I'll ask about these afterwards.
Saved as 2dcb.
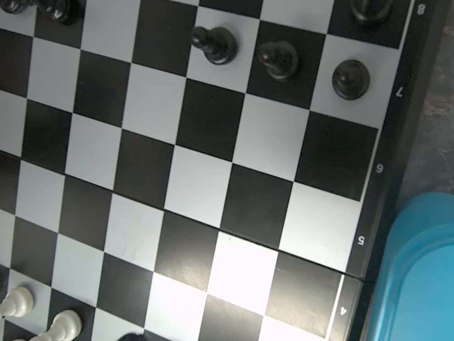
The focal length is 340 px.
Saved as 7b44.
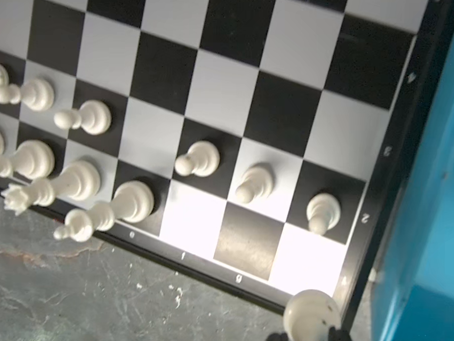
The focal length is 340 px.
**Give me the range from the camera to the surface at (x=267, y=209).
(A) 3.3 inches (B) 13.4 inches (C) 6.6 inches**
(C) 6.6 inches

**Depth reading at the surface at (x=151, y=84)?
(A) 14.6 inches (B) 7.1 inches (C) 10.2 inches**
(B) 7.1 inches

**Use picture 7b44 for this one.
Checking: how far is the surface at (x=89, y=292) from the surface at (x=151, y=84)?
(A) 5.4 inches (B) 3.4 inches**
(A) 5.4 inches

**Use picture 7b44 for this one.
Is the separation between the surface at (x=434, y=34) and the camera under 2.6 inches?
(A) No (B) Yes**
(A) No

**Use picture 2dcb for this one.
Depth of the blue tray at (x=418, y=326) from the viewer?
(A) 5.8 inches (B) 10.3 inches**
(A) 5.8 inches

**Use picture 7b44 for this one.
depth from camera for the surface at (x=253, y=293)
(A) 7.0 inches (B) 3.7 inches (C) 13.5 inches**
(A) 7.0 inches

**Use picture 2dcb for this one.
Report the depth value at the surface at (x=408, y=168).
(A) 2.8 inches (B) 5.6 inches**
(B) 5.6 inches

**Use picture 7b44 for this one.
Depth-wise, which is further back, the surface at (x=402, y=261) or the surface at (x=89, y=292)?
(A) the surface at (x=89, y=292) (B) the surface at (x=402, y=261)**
(A) the surface at (x=89, y=292)

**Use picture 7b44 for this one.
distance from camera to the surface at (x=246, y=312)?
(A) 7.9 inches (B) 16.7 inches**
(A) 7.9 inches

